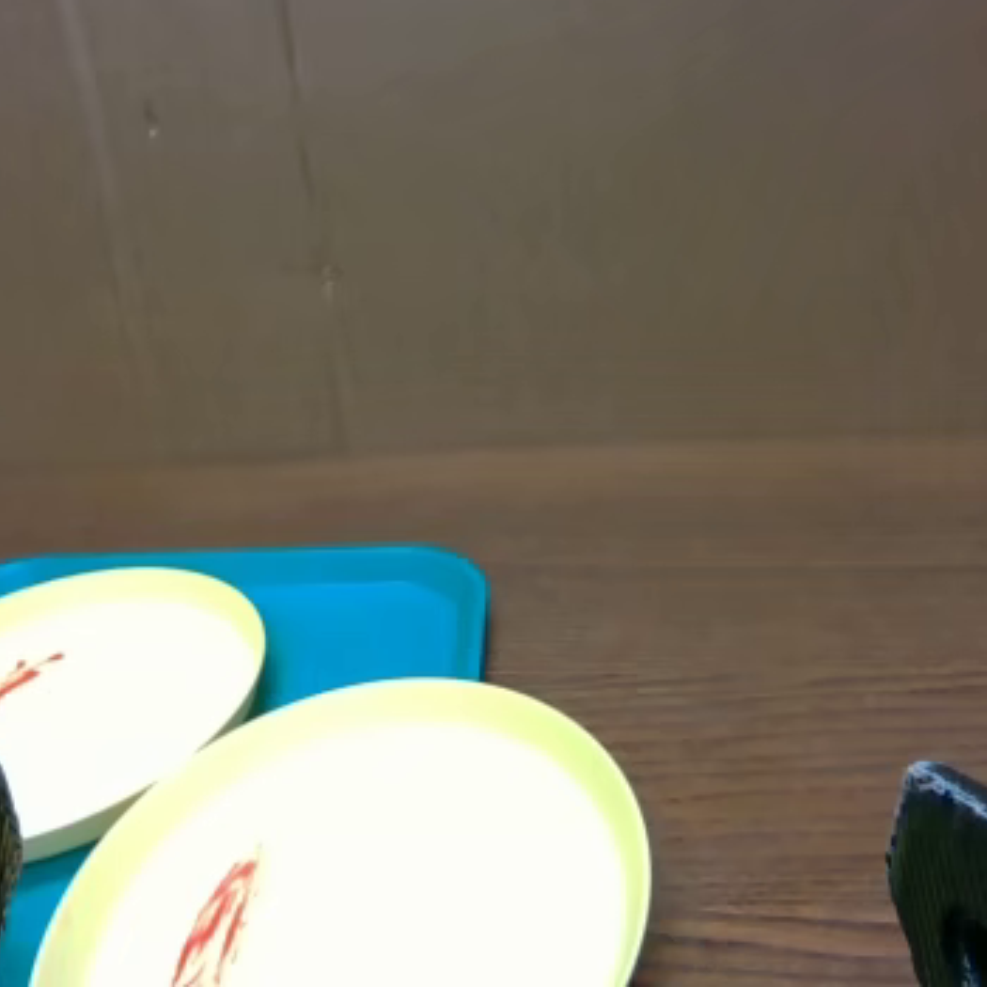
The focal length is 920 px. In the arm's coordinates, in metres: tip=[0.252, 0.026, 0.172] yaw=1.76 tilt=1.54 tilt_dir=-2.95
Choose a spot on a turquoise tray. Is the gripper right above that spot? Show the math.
Turquoise tray: pixel (373, 607)
Going straight down, the gripper lands: below the image
Error right in the image ~ -0.057 m
Error up in the image ~ 0.315 m
Image right, in the arm's axes = (cos(yaw), sin(yaw)) = (cos(1.76), sin(1.76)) = (-0.188, 0.982)
Image up, in the arm's axes = (-sin(yaw), cos(yaw)) = (-0.982, -0.188)
Move = error right * image right + error up * image up = -0.057 * (-0.188, 0.982) + 0.315 * (-0.982, -0.188) = (-0.299, -0.115) m
Goal = tip + move = (0.252, 0.026) + (-0.299, -0.115) = (-0.047, -0.089) m
Distance to move = sqrt((-0.299)**2 + (-0.115)**2) = 0.320 m
Lined up (within 0.02 m)? 0.320 >= 0.02, so no
